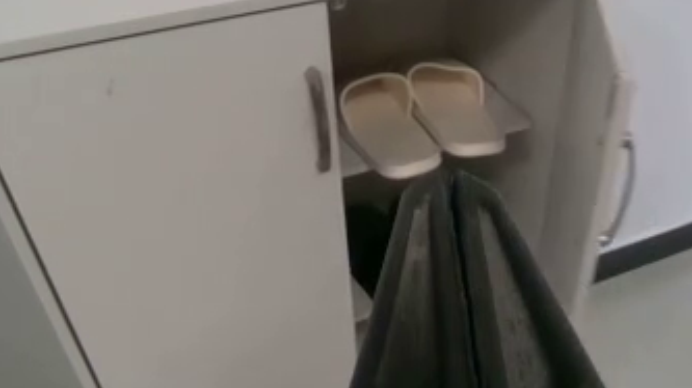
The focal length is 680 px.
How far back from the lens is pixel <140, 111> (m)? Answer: around 0.524 m
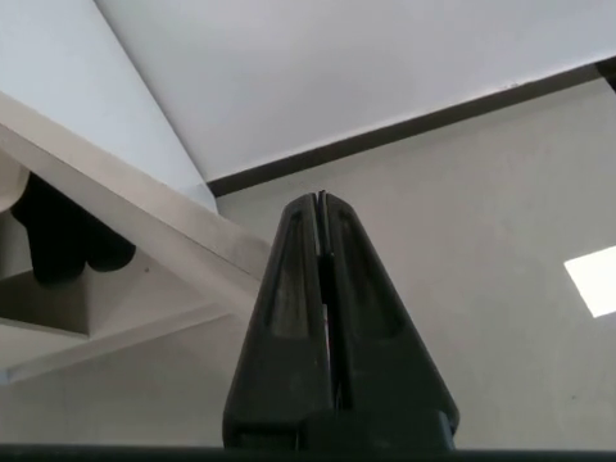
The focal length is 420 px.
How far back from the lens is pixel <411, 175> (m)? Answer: around 1.113 m
